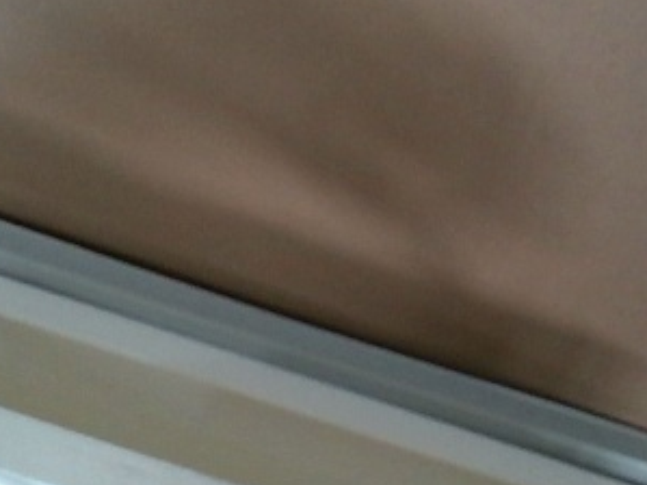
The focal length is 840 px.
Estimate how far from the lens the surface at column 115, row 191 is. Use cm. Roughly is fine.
23

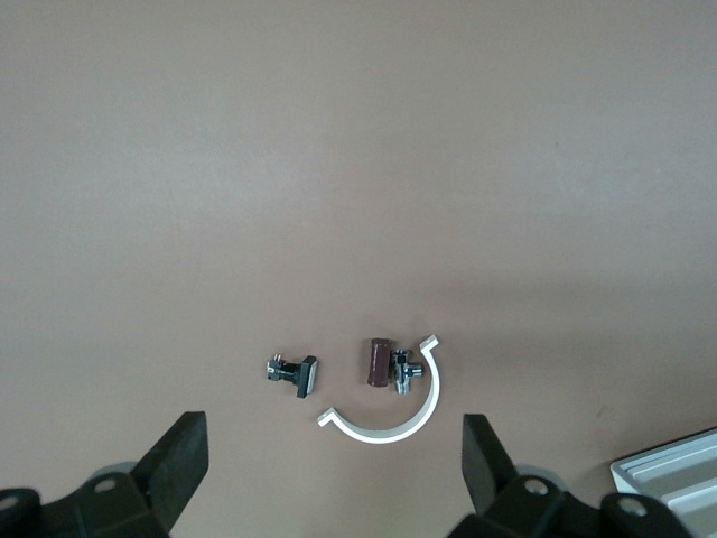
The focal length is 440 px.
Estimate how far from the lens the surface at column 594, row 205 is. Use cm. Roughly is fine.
59

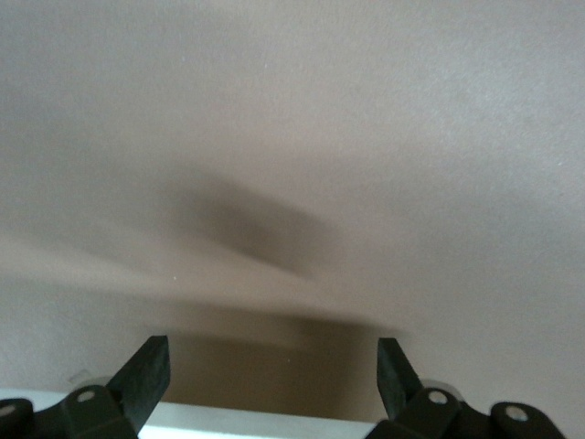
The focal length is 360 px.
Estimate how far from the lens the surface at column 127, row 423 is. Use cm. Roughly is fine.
9

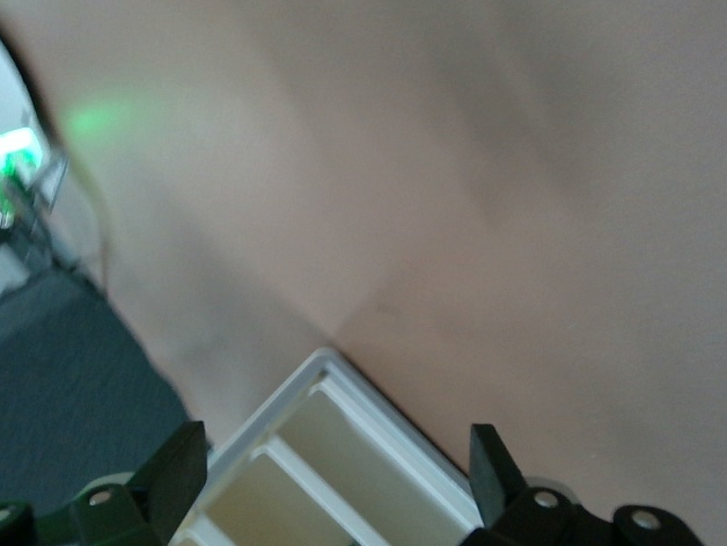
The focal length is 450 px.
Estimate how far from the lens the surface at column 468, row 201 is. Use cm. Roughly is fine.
23

